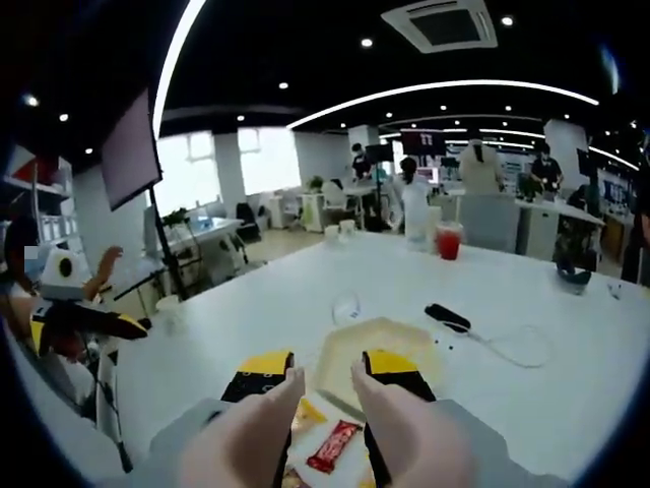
**Question:** Can you measure the spot at pixel [481, 161] to the spot at pixel [285, 220]? I need it in centimetres. Roughly is fine. Digits only.
**Answer:** 408

**Question:** How far is the spot at pixel [481, 161] from me, looking through this camera? I need it in centimetres. Roughly is fine. Digits only.
**Answer:** 158

**Question:** How do the spot at pixel [169, 334] and the spot at pixel [229, 113] compare, which is closer to the camera?
**Answer:** spot at pixel [169, 334]

**Question:** Find the distance between the spot at pixel [160, 209] and the camera. I need it in centimetres. Roughly is fine. Digits only.
**Answer:** 341

**Question:** Is the distance from the camera to the spot at pixel [285, 220] smaller than the distance from the camera to the spot at pixel [335, 204]? Answer yes or no.
**Answer:** no

